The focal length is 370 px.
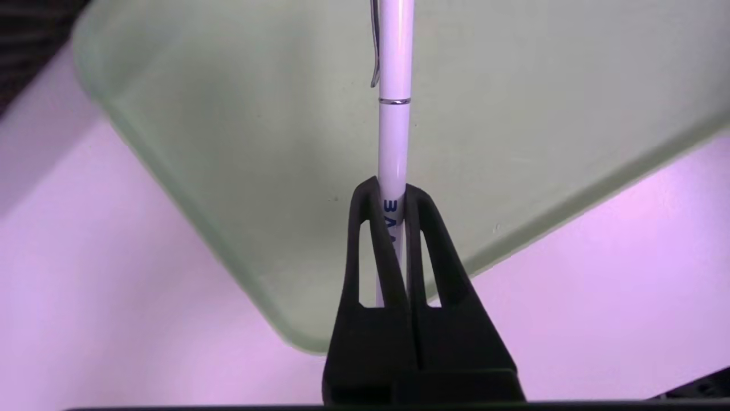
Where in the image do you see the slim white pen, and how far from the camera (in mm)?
[394,131], 105 mm

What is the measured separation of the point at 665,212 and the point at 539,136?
8.6 centimetres

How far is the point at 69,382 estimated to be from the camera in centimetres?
32.3

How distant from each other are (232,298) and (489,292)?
0.606ft

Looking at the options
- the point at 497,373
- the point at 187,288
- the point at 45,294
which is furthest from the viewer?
the point at 45,294

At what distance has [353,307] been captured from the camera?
0.259 ft

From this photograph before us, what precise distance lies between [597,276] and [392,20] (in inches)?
8.41

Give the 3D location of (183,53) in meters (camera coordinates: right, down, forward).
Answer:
(-0.116, -0.099, 0.234)

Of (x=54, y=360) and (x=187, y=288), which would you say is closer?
(x=187, y=288)

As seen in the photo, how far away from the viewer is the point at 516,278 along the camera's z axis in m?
0.237

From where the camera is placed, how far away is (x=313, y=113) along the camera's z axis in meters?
0.230

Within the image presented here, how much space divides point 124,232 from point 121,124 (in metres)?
0.080

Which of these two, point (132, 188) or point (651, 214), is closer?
point (651, 214)

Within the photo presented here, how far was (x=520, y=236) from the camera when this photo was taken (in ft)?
0.737

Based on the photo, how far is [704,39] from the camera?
18.8cm

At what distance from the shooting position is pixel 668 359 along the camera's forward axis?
233mm

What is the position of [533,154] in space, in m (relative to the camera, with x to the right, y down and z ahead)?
(0.099, -0.031, 0.214)

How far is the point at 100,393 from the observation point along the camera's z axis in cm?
32.0
